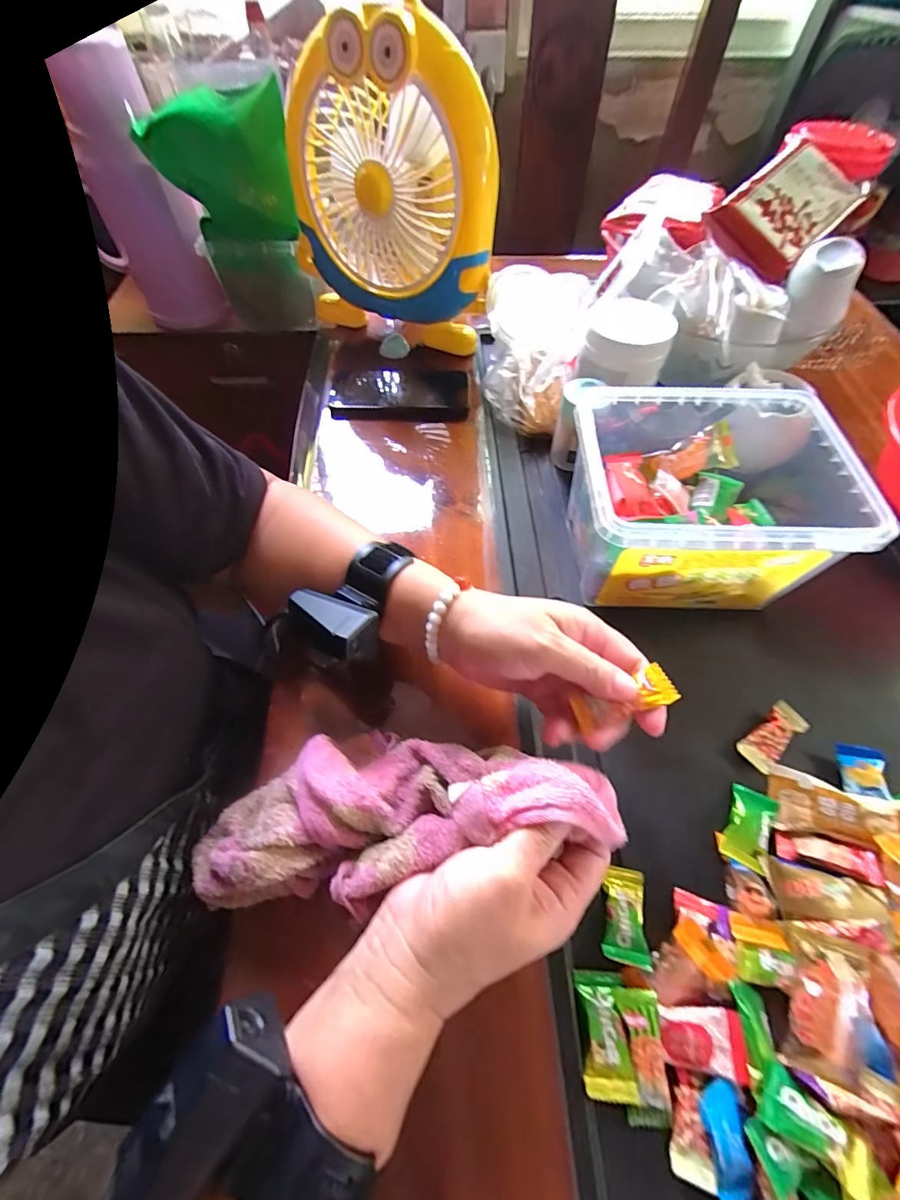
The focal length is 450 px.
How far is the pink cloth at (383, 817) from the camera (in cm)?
26.4
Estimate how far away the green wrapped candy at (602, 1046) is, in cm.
24.7
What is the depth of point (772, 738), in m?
0.334
